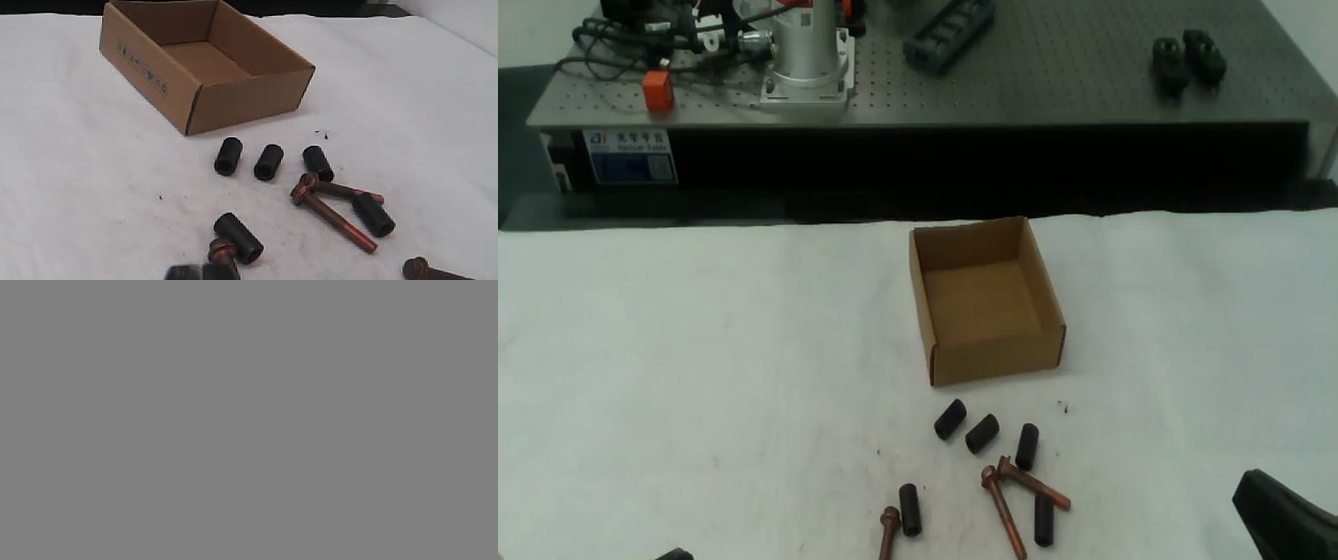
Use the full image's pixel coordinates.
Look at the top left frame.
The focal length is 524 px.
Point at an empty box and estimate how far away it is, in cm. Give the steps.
Location: (147, 70)
Edge pixels: (110, 2), (272, 116)
Size in the image = √((272 - 110)² + (116 - 2)²) = 198 px
Actual size ≈ 18.8 cm
Depth = focal length × actual size / size in the image = 524 × 18.8 / 198 = 49.8 cm
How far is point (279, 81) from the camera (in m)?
0.475
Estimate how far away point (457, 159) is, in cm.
52.3
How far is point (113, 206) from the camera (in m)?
0.353
